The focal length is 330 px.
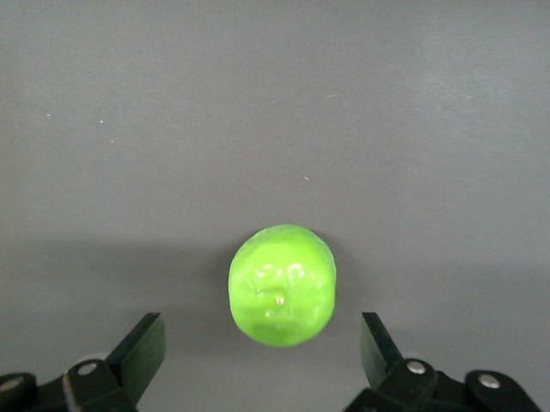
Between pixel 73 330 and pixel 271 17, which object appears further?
pixel 73 330

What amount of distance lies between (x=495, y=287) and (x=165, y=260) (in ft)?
0.84

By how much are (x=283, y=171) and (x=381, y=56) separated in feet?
0.37

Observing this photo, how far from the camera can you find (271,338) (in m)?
0.20

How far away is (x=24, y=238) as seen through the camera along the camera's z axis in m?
0.27

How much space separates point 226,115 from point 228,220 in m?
0.08

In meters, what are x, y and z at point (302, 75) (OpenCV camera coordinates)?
(0.018, -0.098, 0.247)

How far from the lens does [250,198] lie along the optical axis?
0.26 meters

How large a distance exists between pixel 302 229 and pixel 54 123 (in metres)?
0.21

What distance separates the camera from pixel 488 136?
245mm

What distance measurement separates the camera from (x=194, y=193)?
25.7cm

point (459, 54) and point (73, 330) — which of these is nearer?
point (459, 54)

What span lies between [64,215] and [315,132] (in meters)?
0.21

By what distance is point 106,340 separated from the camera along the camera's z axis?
0.27 meters

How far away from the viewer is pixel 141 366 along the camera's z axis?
0.416 feet

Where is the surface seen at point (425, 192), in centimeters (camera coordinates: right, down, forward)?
(11.2, -1.1, 25.0)

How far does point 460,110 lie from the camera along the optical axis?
24.5 centimetres

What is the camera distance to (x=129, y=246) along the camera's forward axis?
0.860 feet

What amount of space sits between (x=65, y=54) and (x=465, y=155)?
1.026ft

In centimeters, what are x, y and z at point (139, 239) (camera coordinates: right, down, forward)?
(-10.8, 2.6, 26.1)

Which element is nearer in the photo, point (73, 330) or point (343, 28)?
point (343, 28)
